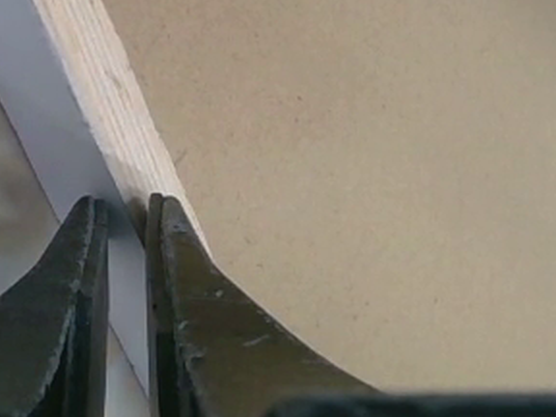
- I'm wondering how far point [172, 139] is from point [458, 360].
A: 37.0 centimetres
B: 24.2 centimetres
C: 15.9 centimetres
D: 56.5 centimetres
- C
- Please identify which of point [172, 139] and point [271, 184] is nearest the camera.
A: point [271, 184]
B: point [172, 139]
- B
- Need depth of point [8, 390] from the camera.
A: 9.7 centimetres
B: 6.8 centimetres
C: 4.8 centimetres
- B
